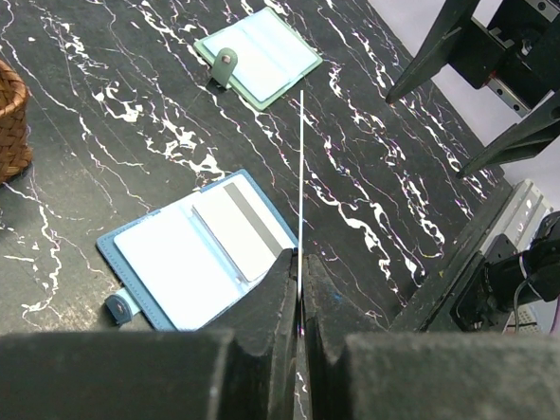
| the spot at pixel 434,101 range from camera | 677mm |
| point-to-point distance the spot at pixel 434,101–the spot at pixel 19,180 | 604mm |
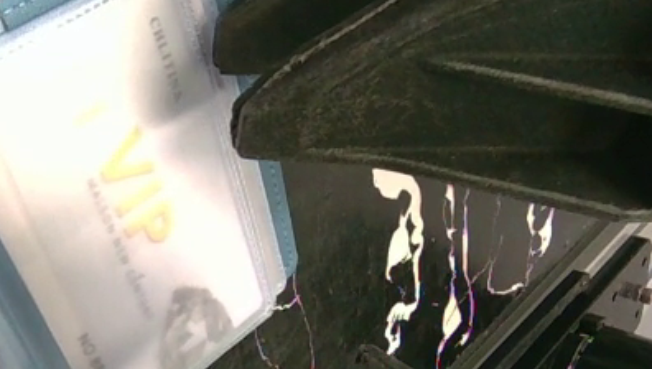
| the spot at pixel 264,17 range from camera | 149mm |
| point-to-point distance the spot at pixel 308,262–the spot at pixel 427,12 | 113mm |
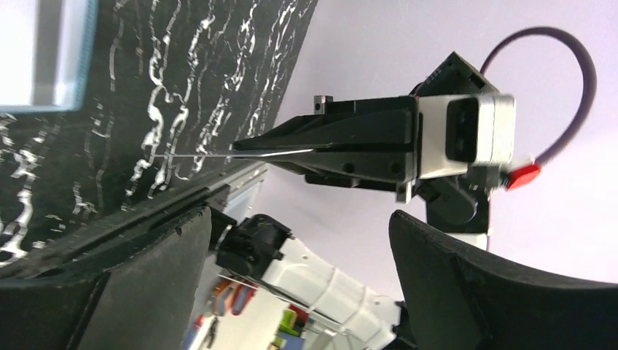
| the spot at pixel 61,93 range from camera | 194mm |
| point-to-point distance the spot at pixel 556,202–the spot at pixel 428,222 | 456mm |
